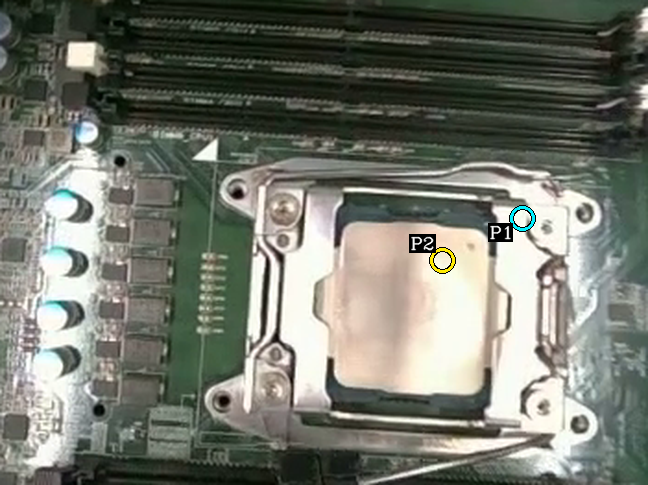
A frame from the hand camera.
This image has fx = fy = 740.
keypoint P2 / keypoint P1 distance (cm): 2.5
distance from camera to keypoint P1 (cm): 19.5
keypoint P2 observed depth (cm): 19.1
